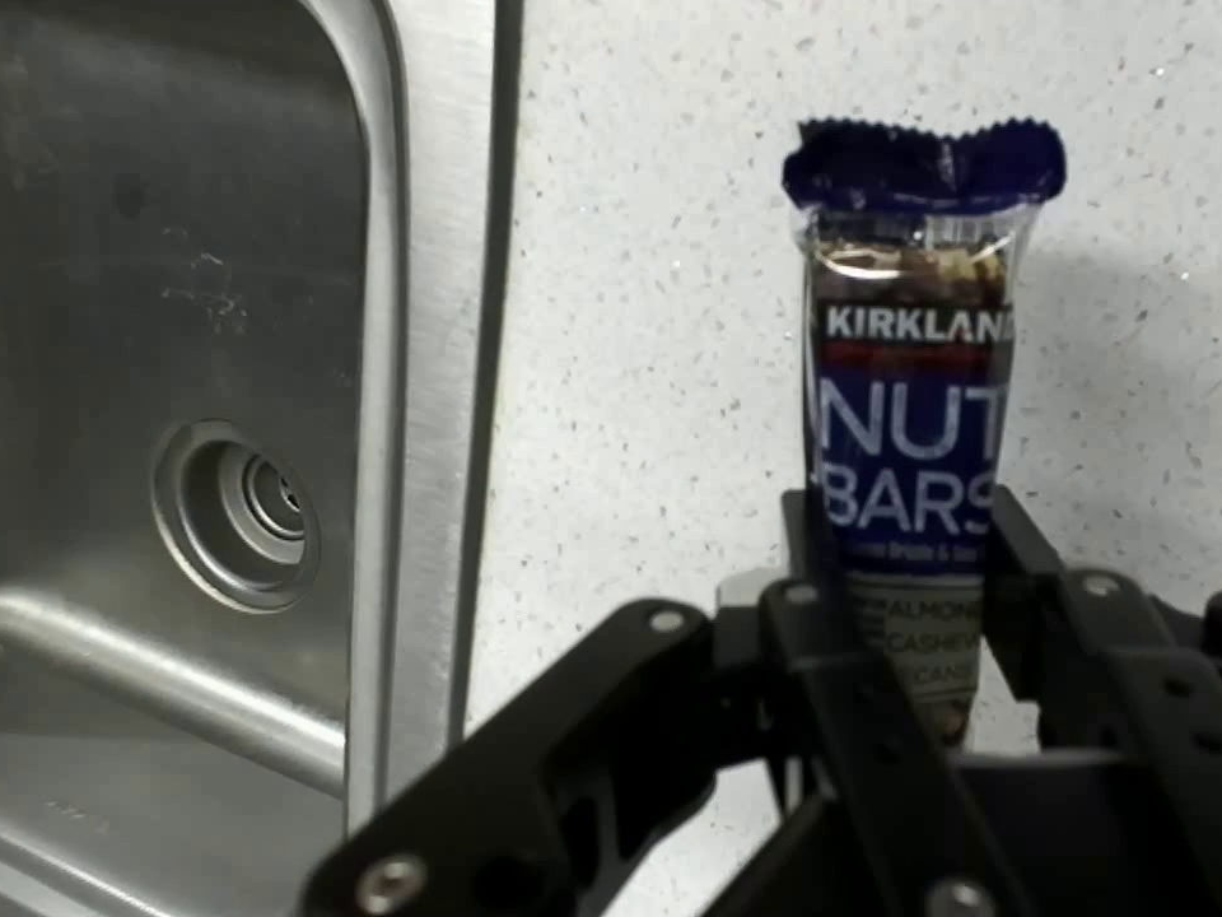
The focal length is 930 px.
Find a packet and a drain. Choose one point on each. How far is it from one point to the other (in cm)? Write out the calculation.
Packet: at (915, 201), depth ≈ 14.7 cm
Drain: at (237, 520), depth ≈ 51.8 cm
Difference across the image ≈ 31.1 cm
Depth difference = 51.8 − 14.7 = 37.1 cm
Total distance = √(difference across the image² + depth difference²) = √(31.1² + 37.1²) = 48.4 cm
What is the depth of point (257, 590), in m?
0.516
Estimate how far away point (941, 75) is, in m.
0.214
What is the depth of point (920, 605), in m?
0.159
